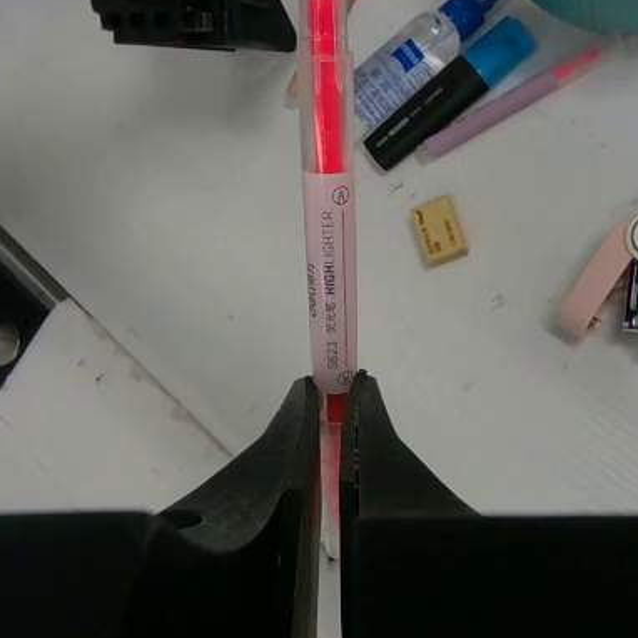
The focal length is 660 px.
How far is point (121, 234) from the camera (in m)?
0.447
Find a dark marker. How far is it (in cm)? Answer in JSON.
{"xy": [448, 89], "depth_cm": 35.9}
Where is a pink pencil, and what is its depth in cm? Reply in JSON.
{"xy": [511, 102], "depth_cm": 35.1}
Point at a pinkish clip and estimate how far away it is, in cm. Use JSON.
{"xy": [630, 278], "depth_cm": 30.5}
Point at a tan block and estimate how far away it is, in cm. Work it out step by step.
Pixel: (440, 229)
Edges: (428, 201), (448, 262)
Size in pixels = sqrt((448 - 428)**2 + (262 - 201)**2) = 64 px
True size ~ 3.5 cm
Depth = focal length * true size / size in pixels = 660 * 3.5 / 64 = 36.1 cm
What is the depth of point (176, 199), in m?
0.434
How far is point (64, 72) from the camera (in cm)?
49.9
